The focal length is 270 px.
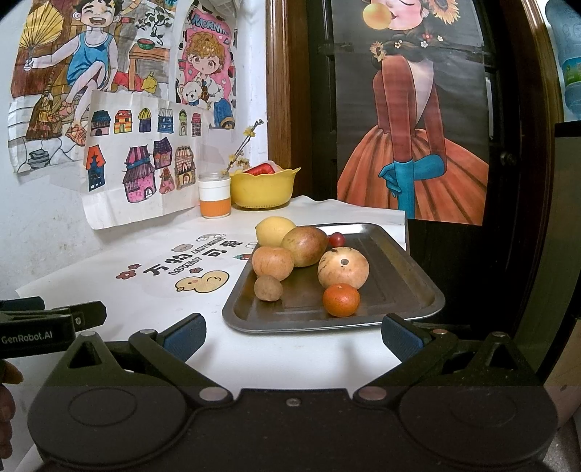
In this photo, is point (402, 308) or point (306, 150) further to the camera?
point (306, 150)

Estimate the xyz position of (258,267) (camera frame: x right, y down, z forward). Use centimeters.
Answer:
(-3.9, 1.8, 30.6)

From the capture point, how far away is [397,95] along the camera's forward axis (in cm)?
82.8

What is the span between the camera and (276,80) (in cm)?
74.6

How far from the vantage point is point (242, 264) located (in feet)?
1.233

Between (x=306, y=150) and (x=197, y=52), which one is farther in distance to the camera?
(x=306, y=150)

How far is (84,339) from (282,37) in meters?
0.953

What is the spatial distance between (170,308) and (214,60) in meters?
0.693

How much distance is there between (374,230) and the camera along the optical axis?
0.448 metres

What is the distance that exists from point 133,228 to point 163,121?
239 millimetres

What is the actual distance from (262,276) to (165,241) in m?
0.294

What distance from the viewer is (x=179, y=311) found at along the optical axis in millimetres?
256

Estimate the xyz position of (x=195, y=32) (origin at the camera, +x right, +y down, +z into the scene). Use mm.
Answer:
(-256, -573, 505)

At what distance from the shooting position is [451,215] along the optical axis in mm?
912

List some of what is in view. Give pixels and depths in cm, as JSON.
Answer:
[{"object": "lemon", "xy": [274, 231], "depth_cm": 37.6}, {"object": "metal tray", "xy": [399, 286], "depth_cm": 27.8}, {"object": "mandarin", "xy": [341, 299], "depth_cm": 22.9}, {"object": "orange-and-white jar", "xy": [214, 198], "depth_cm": 63.0}, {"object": "small red fruit", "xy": [336, 239], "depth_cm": 40.4}, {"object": "small brown fruit", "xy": [267, 287], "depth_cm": 27.0}]

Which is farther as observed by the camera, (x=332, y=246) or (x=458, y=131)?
(x=458, y=131)

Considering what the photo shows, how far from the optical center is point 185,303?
0.890 ft

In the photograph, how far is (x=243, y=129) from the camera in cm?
80.8
